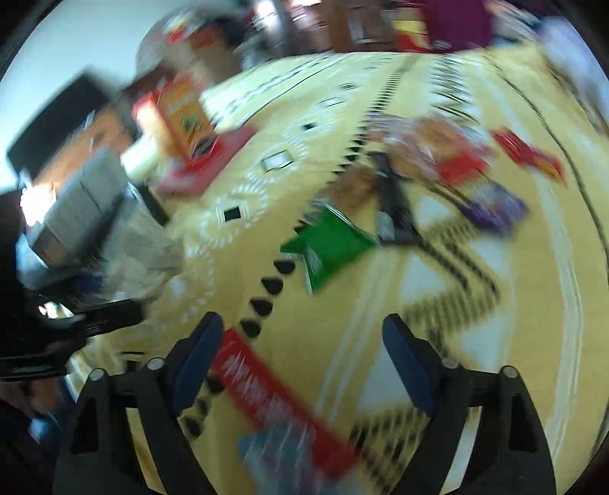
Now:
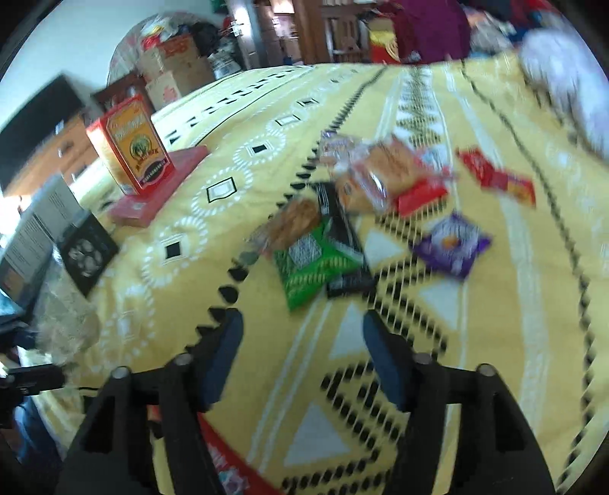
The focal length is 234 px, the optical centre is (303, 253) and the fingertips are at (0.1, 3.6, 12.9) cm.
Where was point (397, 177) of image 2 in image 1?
[444, 149]
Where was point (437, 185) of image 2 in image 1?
[478, 159]
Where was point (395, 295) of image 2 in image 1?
[447, 246]
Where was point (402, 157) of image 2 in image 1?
[447, 132]
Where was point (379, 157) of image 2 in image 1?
[427, 132]
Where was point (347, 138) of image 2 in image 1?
[391, 117]
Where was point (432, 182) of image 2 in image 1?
[474, 156]
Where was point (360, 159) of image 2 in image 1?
[409, 133]
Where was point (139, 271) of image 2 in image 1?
[196, 235]
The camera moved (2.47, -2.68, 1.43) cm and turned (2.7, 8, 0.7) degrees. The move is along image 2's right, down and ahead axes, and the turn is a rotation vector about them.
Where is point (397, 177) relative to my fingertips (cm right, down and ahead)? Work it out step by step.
Match in image 1: (444, 149)
Lens distortion: too large to triangulate
Depth by eye ≈ 18.5 cm
Right of the camera ≈ 8.2 cm
Down from the camera ≈ -6.7 cm
From the fingertips = (right, down, depth) − fingertips = (8.2, -6.7, 18.5) − (0.1, 3.6, 12.9) = (8.1, -10.3, 5.6) cm
Between the fingers? no
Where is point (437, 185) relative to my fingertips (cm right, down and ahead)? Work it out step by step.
Match in image 1: (478, 159)
Lens distortion: too large to triangulate
Depth by eye ≈ 19.6 cm
Right of the camera ≈ 13.2 cm
Down from the camera ≈ -6.7 cm
From the fingertips = (right, down, depth) − fingertips = (13.2, -6.7, 19.6) − (0.1, 3.6, 12.9) = (13.1, -10.3, 6.7) cm
Between the fingers? no
